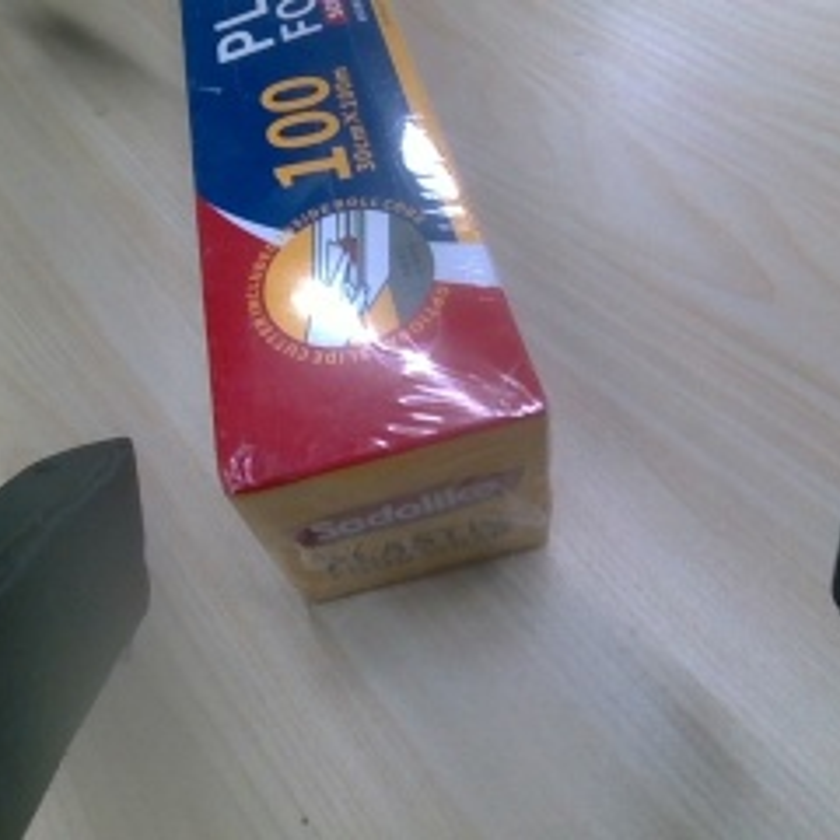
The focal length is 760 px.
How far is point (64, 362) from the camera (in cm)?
19.8
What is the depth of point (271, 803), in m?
0.137
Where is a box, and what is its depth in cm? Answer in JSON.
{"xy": [379, 421], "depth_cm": 11.6}
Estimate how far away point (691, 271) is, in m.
0.192
